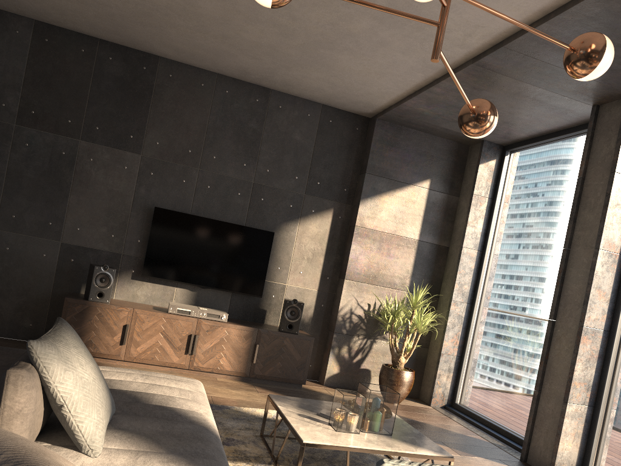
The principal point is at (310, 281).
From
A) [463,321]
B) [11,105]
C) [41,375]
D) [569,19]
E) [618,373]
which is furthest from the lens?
[463,321]

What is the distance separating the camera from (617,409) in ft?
13.2

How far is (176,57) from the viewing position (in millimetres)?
5379

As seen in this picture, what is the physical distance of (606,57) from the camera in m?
2.17

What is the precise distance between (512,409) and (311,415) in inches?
103

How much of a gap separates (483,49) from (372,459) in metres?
3.06

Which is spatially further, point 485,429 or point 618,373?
point 485,429

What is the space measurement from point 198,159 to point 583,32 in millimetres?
3659

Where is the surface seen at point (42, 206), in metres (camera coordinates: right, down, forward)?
(-2.61, -0.74, 5.22)

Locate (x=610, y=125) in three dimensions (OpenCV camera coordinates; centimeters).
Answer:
(238, -124, 424)

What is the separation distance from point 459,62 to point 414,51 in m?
0.37

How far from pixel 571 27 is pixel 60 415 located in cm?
355

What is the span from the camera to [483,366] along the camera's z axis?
5662 millimetres

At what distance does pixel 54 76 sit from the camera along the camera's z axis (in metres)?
5.17

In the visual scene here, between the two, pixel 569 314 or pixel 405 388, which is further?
pixel 405 388

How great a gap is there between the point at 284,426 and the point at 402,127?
3630 mm

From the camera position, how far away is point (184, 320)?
5.16 meters

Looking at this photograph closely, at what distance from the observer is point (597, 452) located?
13.5ft

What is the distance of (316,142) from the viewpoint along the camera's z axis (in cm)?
593

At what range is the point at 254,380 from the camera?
541 centimetres

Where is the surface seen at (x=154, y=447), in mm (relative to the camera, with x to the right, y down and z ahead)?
(-641, 678, 2197)

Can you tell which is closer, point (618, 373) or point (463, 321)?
point (618, 373)

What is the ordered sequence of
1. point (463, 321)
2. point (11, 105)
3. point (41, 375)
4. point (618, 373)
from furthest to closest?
point (463, 321)
point (11, 105)
point (618, 373)
point (41, 375)
